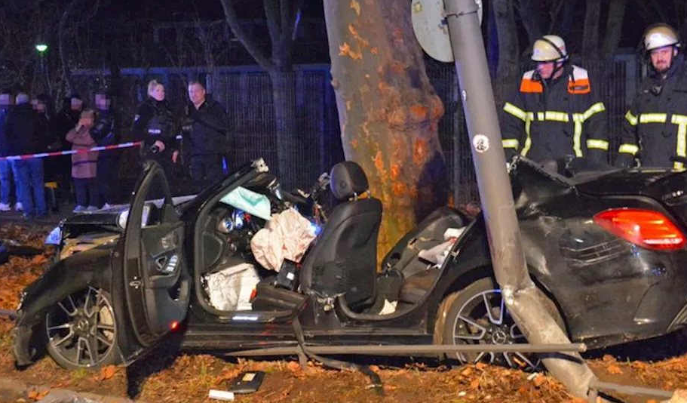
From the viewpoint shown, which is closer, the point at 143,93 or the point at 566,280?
the point at 566,280

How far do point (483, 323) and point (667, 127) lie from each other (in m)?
2.19

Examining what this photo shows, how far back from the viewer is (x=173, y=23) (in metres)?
38.8

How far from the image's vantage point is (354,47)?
9.61 metres

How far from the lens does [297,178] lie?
18.5 m

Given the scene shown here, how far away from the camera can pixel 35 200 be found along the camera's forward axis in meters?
20.2

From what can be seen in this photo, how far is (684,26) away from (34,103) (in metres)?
16.0

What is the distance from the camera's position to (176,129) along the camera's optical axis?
1741 cm

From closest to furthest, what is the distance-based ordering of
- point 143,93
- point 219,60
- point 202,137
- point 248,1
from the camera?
point 202,137
point 143,93
point 219,60
point 248,1

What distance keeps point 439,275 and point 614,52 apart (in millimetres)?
23667

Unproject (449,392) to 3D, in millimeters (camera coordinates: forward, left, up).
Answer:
(7150, -586, -1058)

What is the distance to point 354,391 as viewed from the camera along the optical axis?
24.8ft

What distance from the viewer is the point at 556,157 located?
9.10 meters

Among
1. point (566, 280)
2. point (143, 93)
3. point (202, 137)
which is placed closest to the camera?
point (566, 280)

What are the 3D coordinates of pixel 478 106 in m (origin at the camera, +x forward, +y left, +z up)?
(6.78, -0.71, 0.50)

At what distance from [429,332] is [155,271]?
170 cm

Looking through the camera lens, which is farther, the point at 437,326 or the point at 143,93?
the point at 143,93

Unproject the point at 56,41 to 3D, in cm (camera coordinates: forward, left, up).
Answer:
(3257, 711, 398)

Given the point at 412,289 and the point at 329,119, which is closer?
the point at 412,289

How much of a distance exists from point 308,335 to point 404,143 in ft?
7.16

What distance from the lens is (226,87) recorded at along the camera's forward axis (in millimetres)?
19129

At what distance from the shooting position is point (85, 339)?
8750 millimetres

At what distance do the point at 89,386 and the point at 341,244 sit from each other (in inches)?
76.5
